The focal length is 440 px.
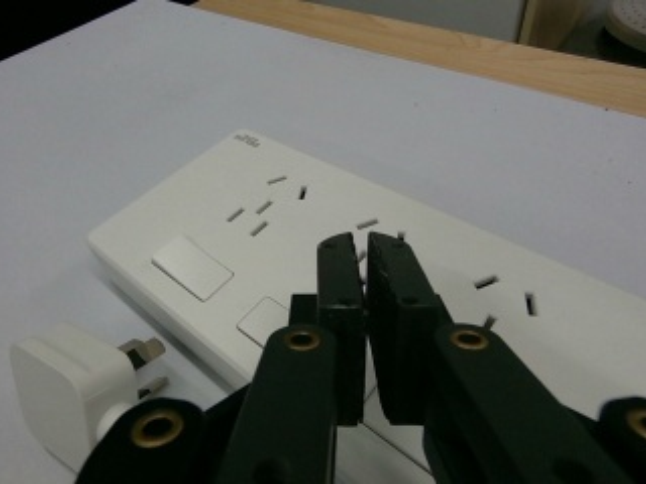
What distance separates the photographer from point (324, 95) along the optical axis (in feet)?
0.861

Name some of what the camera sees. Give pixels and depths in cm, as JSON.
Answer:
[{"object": "power strip", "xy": [461, 303], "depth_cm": 12.8}]

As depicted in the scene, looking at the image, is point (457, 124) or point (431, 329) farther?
point (457, 124)

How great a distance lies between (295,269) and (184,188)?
65 millimetres

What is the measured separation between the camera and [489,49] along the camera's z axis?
0.323 metres

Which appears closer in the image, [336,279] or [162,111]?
[336,279]

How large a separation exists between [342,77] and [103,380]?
224mm

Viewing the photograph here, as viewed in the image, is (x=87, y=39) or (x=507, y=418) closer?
(x=507, y=418)

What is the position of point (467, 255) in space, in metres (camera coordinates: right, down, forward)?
(0.046, 0.004, 0.140)

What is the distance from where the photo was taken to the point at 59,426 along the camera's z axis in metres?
0.120

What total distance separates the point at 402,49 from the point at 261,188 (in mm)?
225

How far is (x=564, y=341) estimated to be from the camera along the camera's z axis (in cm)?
11.7

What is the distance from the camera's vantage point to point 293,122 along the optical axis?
9.68 inches

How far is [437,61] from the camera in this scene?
0.318m

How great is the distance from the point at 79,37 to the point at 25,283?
0.276 meters

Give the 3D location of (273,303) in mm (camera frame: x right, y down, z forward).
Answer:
(-15, 19, 134)

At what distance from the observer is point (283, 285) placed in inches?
5.47

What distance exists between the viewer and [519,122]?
22.5 cm
